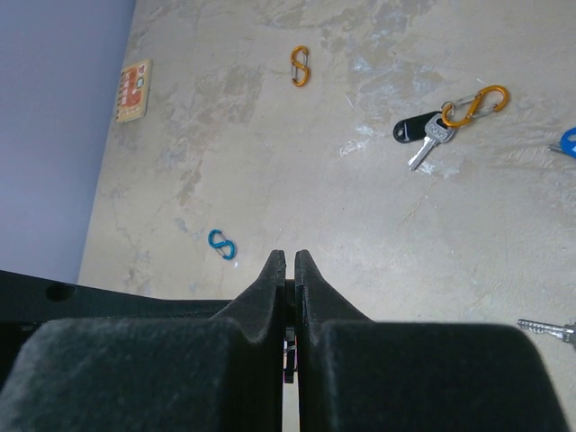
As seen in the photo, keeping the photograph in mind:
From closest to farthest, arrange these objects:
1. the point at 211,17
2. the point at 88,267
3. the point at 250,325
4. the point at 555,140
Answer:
the point at 250,325 < the point at 555,140 < the point at 211,17 < the point at 88,267

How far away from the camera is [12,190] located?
1.983 ft

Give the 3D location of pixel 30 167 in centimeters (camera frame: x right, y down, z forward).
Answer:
(-46.9, -9.4, 62.1)

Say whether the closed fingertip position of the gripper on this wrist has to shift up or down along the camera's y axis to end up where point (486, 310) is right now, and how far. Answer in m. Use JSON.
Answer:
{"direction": "down", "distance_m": 0.054}

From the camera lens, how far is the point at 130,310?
14.0 cm

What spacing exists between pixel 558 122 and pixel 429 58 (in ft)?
0.408

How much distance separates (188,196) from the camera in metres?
0.507

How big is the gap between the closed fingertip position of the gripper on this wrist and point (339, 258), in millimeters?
209

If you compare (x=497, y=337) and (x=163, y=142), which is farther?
(x=163, y=142)

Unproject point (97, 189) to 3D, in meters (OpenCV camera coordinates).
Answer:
(-0.380, -0.061, 0.678)

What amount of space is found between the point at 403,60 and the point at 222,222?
279 millimetres

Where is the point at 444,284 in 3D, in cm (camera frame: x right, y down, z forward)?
(12.5, 5.3, 29.2)

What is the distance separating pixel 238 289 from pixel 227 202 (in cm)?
11.2

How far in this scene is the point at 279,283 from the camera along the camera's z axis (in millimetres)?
105

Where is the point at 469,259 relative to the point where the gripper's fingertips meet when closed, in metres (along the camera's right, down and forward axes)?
(0.143, 0.016, 0.134)

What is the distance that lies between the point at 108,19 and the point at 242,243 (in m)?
0.593

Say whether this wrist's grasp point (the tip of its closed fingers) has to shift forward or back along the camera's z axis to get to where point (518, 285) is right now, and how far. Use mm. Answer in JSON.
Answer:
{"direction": "forward", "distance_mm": 112}

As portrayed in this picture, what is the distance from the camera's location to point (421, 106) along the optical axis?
12.75 inches

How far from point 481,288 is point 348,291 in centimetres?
11.6

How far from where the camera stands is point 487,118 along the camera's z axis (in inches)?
11.40

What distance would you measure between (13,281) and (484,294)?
11.55 inches

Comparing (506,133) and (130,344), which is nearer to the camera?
(130,344)

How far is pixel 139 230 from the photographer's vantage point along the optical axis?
0.569 m

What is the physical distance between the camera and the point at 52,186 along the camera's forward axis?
651 mm

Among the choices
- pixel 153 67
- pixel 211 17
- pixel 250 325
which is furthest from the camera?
pixel 153 67

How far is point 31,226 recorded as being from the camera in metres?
0.632

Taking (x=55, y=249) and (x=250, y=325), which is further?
(x=55, y=249)
